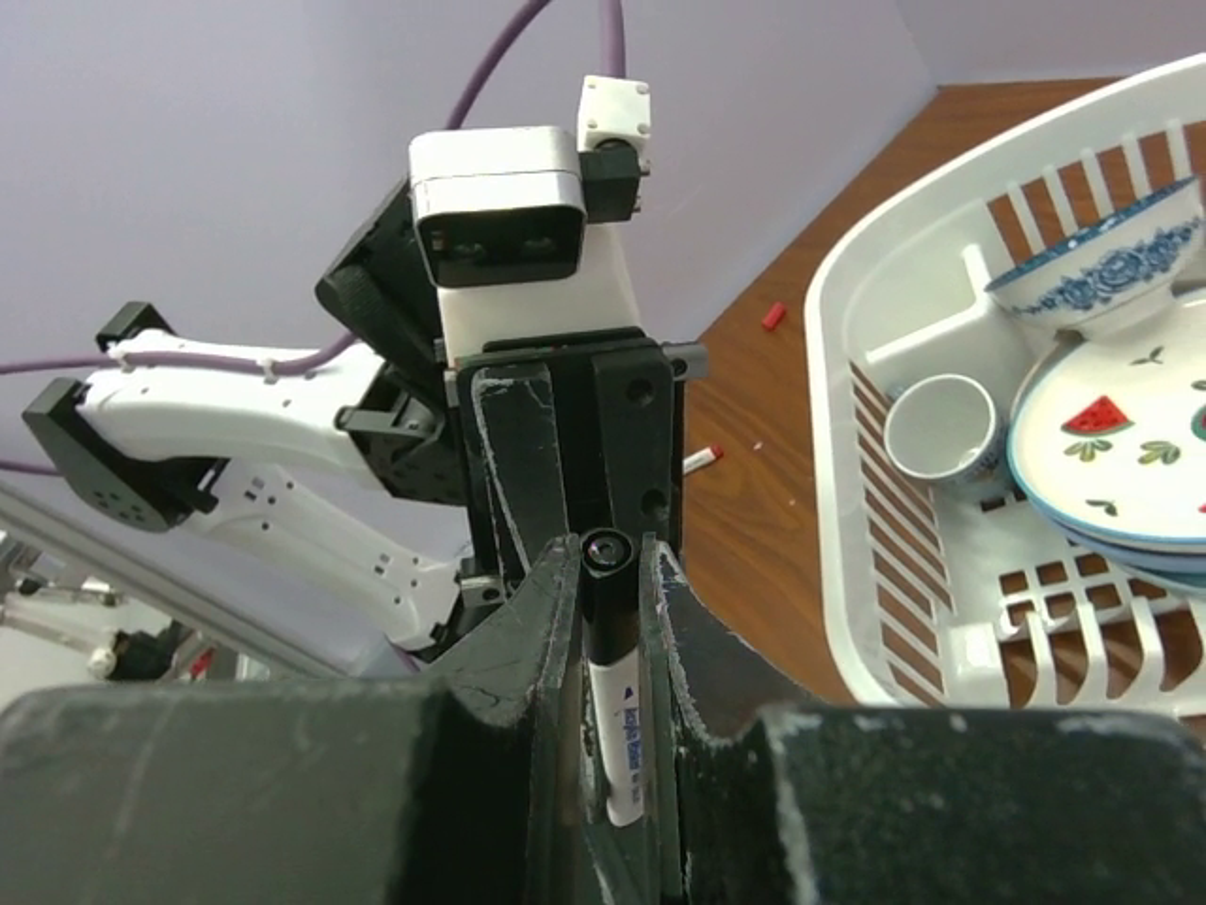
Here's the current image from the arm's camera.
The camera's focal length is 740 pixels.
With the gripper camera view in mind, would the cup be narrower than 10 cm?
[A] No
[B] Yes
B
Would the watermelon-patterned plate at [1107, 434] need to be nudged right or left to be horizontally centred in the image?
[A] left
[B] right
A
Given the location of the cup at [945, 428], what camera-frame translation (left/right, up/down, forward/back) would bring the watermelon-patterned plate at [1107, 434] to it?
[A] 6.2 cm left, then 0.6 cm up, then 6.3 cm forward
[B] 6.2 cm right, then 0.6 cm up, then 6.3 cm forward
A
